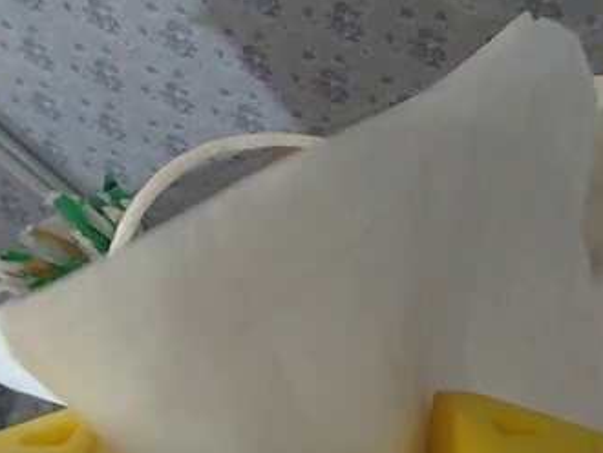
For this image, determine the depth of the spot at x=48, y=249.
roughly 54.6 cm

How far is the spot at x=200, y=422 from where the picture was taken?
roughly 8.3 cm

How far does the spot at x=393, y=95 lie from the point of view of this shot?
roughly 76.5 cm

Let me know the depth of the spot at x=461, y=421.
roughly 8.4 cm

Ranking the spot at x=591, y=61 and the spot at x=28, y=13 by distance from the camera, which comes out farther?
the spot at x=28, y=13

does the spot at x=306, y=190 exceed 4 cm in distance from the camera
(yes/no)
yes

